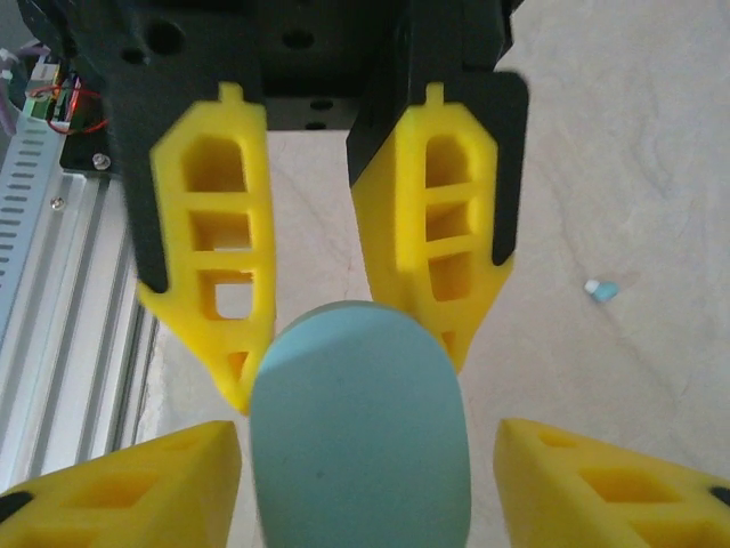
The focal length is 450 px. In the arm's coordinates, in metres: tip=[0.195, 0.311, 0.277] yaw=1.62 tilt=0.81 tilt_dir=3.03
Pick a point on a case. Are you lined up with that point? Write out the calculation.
Case: at (361, 433)
Going straight down, the gripper lands at: (366, 444)
Offset right in the image ~ -0.004 m
Offset up in the image ~ 0.002 m
Image right, in the arm's axes = (cos(yaw), sin(yaw)) = (cos(1.62), sin(1.62)) = (-0.049, 0.999)
Image up, in the arm's axes = (-sin(yaw), cos(yaw)) = (-0.999, -0.049)
Move = offset right * image right + offset up * image up = -0.004 * (-0.049, 0.999) + 0.002 * (-0.999, -0.049) = (-0.002, -0.004) m
Target = tip + move = (0.195, 0.311) + (-0.002, -0.004) = (0.193, 0.307) m
Length of the move = sqrt((-0.002)**2 + (-0.004)**2) = 0.004 m
Lined up (within 0.02 m)? 0.004 < 0.02, so yes
